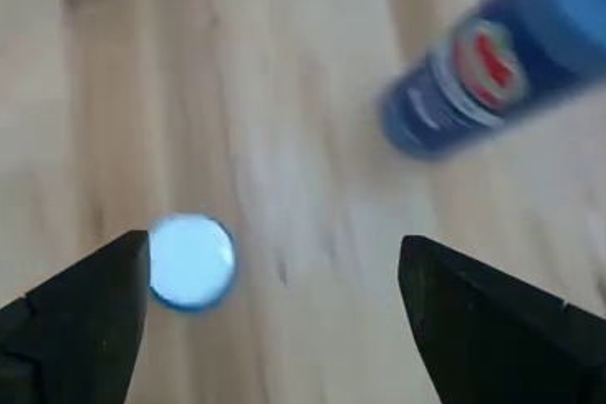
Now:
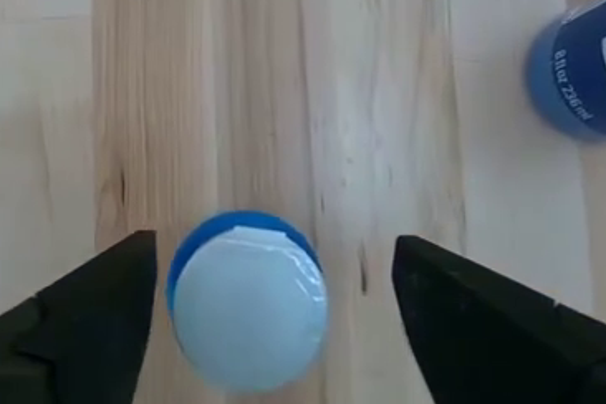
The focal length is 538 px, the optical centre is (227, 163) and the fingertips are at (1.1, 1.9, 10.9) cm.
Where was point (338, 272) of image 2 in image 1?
[261, 269]
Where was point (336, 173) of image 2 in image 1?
[254, 197]
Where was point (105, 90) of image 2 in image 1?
[80, 152]
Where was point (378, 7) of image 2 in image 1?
[274, 79]
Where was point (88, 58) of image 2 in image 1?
[67, 130]
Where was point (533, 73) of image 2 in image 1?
[383, 116]
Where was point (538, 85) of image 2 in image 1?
[387, 124]
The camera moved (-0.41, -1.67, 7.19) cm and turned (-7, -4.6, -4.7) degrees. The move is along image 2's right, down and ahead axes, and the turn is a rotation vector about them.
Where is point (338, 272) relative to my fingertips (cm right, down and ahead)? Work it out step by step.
Same point in image 1: (261, 269)
Lens distortion: small
Without the rotation = (261, 269) rotated by (7, 4.6, 4.7) degrees = (298, 207)
Shift in y = 207 - 272 = -65 px
Pixels from centre = 207 - 163 = 44 px
Depth = (focal length * move down - pixels from centre * move ahead) / shift = (538 * (-1.67) - 44 * 7.19) / (-65) = (-898.46 - 316.36) / (-65) = -1214.82 / (-65) = 18.7 cm
Right of the camera = (x - centre x) * depth / focal length = (338 - 227) * 18.7 / 538 = 3.9 cm
Down from the camera = (y - centre y) * depth / focal length = (272 - 163) * 18.7 / 538 = 3.8 cm
Offset = (right, down, depth) - fingertips = (3.9, 3.8, 18.7) - (1.1, 1.9, 10.9) = (2.8, 1.9, 7.8) cm
If I closed now, would that point be between the fingertips? no
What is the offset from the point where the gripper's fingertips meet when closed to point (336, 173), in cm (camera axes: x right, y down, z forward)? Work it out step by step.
Same point in image 1: (254, 197)
Lens distortion: small
Without the rotation = (254, 197) rotated by (7, 4.6, 4.7) degrees = (297, 135)
Shift in x = 297 - 336 = -39 px
Pixels from centre = 297 - 227 = 70 px
Depth = (focal length * move right - pixels from centre * move ahead) / shift = (538 * (-0.41) - 70 * 7.19) / (-39) = (-220.58 - 503.3) / (-39) = -723.88 / (-39) = 18.6 cm
Right of the camera = (x - centre x) * depth / focal length = (336 - 227) * 18.6 / 538 = 3.8 cm
Down from the camera = (y - centre y) * depth / focal length = (173 - 163) * 18.6 / 538 = 0.3 cm
Offset = (right, down, depth) - fingertips = (3.8, 0.3, 18.6) - (1.1, 1.9, 10.9) = (2.7, -1.6, 7.7) cm
If I closed now, would that point be between the fingertips? no
